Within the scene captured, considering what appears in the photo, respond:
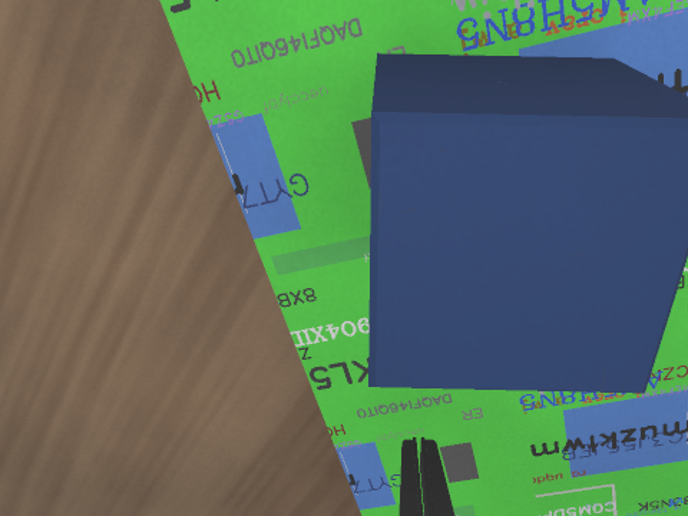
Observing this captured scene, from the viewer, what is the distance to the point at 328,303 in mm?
114

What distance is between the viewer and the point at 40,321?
6.19 inches

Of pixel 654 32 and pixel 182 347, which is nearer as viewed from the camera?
pixel 654 32

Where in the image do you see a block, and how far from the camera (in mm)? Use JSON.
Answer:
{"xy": [529, 220], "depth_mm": 63}

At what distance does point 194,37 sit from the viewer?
0.092 metres

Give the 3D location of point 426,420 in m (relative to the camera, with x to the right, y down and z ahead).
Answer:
(0.018, 0.036, 0.127)

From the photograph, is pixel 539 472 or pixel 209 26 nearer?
pixel 209 26

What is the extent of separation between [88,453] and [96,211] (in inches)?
3.30

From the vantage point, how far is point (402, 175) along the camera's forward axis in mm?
61

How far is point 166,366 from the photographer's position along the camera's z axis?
16.2 centimetres

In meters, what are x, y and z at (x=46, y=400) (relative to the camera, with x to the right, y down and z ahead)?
(-0.085, 0.041, 0.171)

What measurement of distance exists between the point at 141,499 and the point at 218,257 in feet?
0.317

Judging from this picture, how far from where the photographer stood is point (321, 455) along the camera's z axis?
0.175m

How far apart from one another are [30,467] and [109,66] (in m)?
0.131

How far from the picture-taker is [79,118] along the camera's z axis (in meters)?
0.129

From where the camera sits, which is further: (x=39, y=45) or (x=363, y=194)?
(x=39, y=45)

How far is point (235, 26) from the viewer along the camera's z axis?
9.0 cm

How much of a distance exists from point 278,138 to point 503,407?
7.5cm
